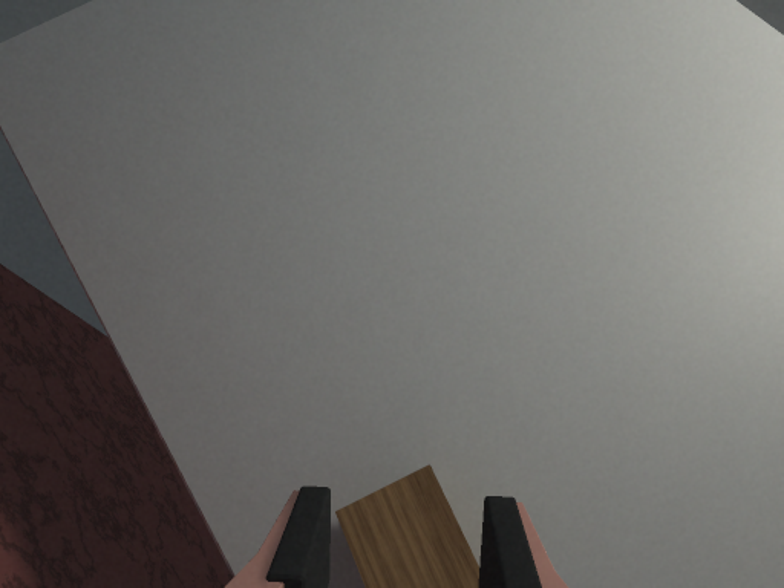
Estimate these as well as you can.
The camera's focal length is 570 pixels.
Q: How far do the fingertips need to slide left or right to match up with the surface at (596,311)? Use a full sentence.
A: The left/right gap between the gripper fingers and the surface at (596,311) measures 4.9 in to the right.
Q: How far should you strafe to line up with the surface at (215,313)? Use a full sentence.
A: The off-center distance of the surface at (215,313) from the gripper centerline is 5.6 in to the left.
Q: The gripper tips — how far from the block at (409,536)? Use a full sentence.
A: The block at (409,536) lies roughly 6.6 in from the fingertips.
Q: Sideways, where's the surface at (196,345) compared to the fingertips? Use a full sentence.
A: The lateral shift required before the jaws line up with the surface at (196,345) is 5.9 in to the left.
Q: Is the gripper going to be short of the surface at (596,311) even after moving 20 in in the direction it points?
A: no
